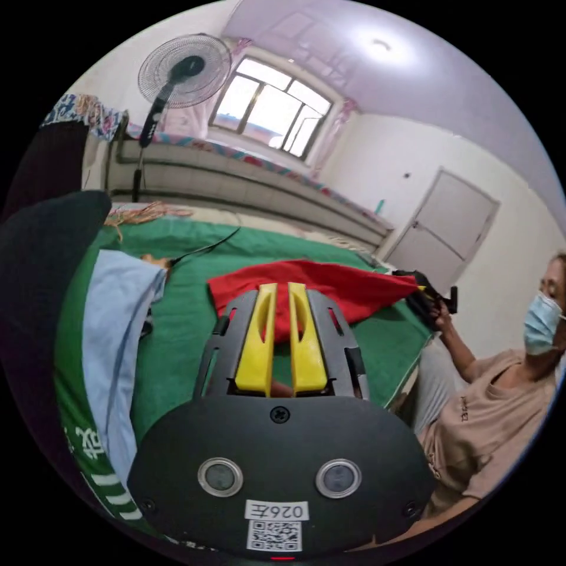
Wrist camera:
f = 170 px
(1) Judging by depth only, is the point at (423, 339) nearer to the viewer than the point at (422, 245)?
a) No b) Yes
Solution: b
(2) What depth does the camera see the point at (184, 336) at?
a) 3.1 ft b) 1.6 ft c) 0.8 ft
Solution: c
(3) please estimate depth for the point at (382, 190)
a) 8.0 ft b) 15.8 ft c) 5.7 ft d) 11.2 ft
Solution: a
